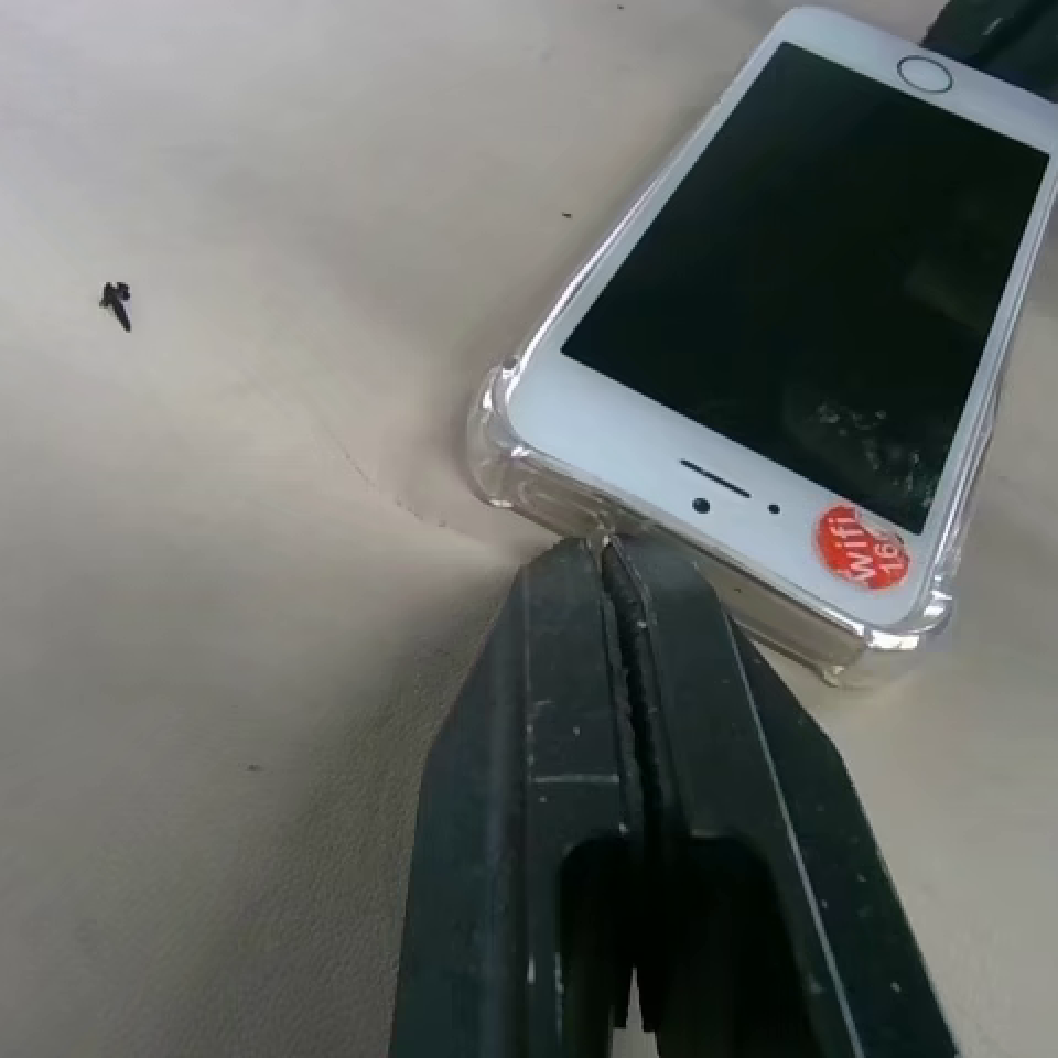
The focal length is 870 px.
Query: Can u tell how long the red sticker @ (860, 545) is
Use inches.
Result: roughly 0.5 in
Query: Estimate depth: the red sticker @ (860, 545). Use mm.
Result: roughly 103 mm
